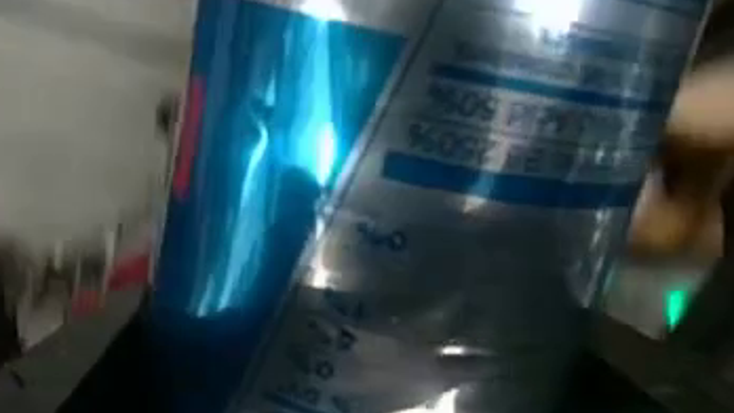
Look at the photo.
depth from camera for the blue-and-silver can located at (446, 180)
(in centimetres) 7.0 centimetres
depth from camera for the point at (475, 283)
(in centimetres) 7.4 centimetres
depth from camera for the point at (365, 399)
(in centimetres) 7.5 centimetres
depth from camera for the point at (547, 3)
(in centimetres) 6.7 centimetres
